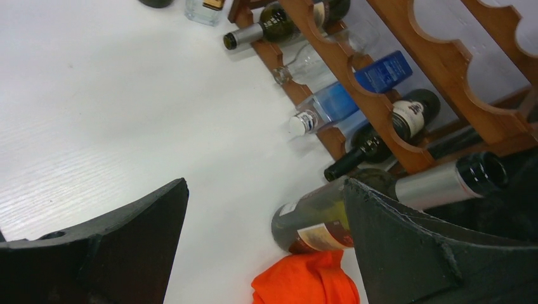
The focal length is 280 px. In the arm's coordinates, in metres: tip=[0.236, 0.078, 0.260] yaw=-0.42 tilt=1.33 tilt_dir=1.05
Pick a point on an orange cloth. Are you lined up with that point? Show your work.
Orange cloth: pixel (307, 280)
Where the gripper would land if lowered vertically: (193, 237)
Offset right in the picture ≈ 0.132 m
Offset up in the picture ≈ -0.051 m
Picture right, in the arm's axes = (cos(yaw), sin(yaw)) = (cos(-0.42), sin(-0.42)) = (0.913, -0.408)
Picture up, in the arm's axes = (-sin(yaw), cos(yaw)) = (0.408, 0.913)
Move = offset right · picture right + offset up · picture up = 0.132 · (0.913, -0.408) + (-0.051) · (0.408, 0.913) = (0.100, -0.100) m
Goal = tip + move = (0.236, 0.078) + (0.100, -0.100) = (0.336, -0.022) m
Distance to move = √(0.100² + (-0.100)²) = 0.141 m
Lined up (within 0.02 m)? 0.141 ≥ 0.02, so no
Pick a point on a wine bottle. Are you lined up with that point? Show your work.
Wine bottle: pixel (275, 28)
Where the gripper would land if lowered vertically: (193, 237)
Offset right in the picture ≈ 0.098 m
Offset up in the picture ≈ 0.366 m
Picture right, in the arm's axes = (cos(yaw), sin(yaw)) = (cos(-0.42), sin(-0.42)) = (0.913, -0.408)
Picture up, in the arm's axes = (-sin(yaw), cos(yaw)) = (0.408, 0.913)
Move = offset right · picture right + offset up · picture up = 0.098 · (0.913, -0.408) + 0.366 · (0.408, 0.913) = (0.239, 0.294) m
Goal = tip + move = (0.236, 0.078) + (0.239, 0.294) = (0.475, 0.372) m
Distance to move = √(0.239² + 0.294²) = 0.379 m
Lined up (within 0.02 m)? 0.379 ≥ 0.02, so no
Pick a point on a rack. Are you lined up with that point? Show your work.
Rack: pixel (441, 56)
Where the gripper would land if lowered vertically: (193, 237)
Offset right in the picture ≈ 0.208 m
Offset up in the picture ≈ 0.172 m
Picture right, in the arm's axes = (cos(yaw), sin(yaw)) = (cos(-0.42), sin(-0.42)) = (0.913, -0.408)
Picture up, in the arm's axes = (-sin(yaw), cos(yaw)) = (0.408, 0.913)
Move = offset right · picture right + offset up · picture up = 0.208 · (0.913, -0.408) + 0.172 · (0.408, 0.913) = (0.260, 0.072) m
Goal = tip + move = (0.236, 0.078) + (0.260, 0.072) = (0.496, 0.150) m
Distance to move = √(0.260² + 0.072²) = 0.270 m
Lined up (within 0.02 m)? 0.270 ≥ 0.02, so no
